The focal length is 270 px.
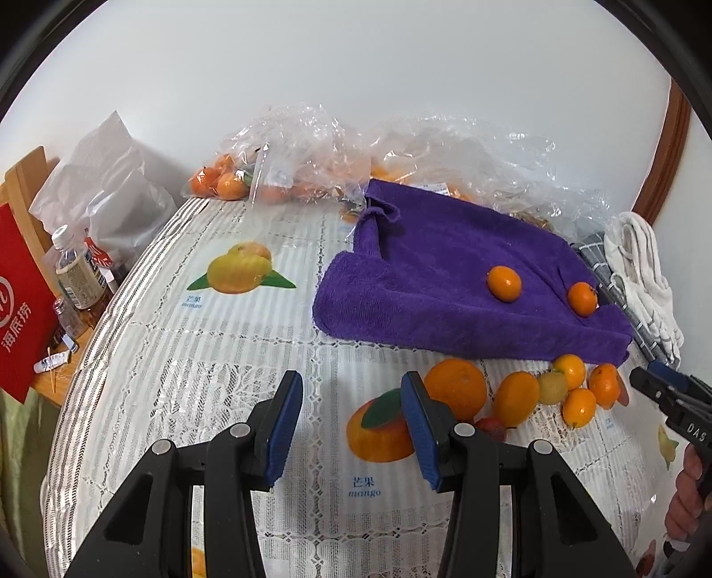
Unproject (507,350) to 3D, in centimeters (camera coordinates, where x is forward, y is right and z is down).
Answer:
(18.7, 11.9, 3.2)

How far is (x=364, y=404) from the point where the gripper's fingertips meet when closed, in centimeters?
3.3

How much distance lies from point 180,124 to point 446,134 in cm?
42.5

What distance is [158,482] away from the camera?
0.05m

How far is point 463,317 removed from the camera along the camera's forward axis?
0.562ft

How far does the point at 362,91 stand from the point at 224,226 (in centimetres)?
27.7

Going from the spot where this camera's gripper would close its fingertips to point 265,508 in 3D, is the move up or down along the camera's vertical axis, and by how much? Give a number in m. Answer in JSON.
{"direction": "down", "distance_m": 0.063}

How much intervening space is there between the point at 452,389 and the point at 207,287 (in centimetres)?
18.9

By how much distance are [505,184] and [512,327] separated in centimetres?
27.9

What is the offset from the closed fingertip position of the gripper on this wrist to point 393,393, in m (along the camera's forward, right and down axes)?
(0.032, 0.025, 0.018)

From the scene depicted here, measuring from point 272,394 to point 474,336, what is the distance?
13.8 centimetres

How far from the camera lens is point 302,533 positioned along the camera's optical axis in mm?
98

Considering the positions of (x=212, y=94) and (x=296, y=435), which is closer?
(x=296, y=435)

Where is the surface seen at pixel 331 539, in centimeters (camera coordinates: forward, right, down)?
(9.8, -1.0, 11.2)

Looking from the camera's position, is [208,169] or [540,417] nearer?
[540,417]

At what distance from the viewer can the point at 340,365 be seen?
0.560 ft

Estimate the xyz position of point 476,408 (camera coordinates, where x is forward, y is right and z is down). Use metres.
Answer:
(0.141, 0.072, 0.058)

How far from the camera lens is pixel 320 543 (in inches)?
3.77

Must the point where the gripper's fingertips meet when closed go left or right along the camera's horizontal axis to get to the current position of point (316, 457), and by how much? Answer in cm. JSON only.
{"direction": "left", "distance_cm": 1.9}

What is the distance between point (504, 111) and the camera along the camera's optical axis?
0.31 m

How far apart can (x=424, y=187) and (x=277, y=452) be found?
0.34 metres

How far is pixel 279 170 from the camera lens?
273 millimetres

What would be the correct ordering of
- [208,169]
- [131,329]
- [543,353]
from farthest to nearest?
1. [208,169]
2. [543,353]
3. [131,329]

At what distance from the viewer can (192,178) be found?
0.910 feet

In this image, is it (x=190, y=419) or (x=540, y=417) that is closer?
(x=190, y=419)

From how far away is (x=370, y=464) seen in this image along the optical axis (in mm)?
130

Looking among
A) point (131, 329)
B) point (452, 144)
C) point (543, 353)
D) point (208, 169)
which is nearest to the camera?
point (131, 329)
